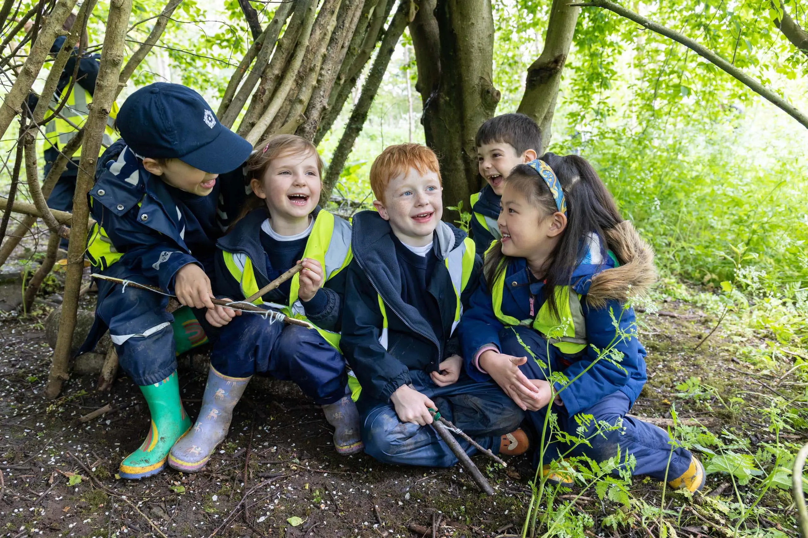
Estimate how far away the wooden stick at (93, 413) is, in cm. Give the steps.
Endpoints: (78, 422), (111, 406)
Physical span ≈ 15.4 cm
Span in pixels = √((111 − 78)² + (422 − 406)²) = 37 px
Focal length ≈ 520 px
Distance from the camera = focal length × physical span ÷ span in pixels = 520 × 15.4 ÷ 37 = 216.4 cm
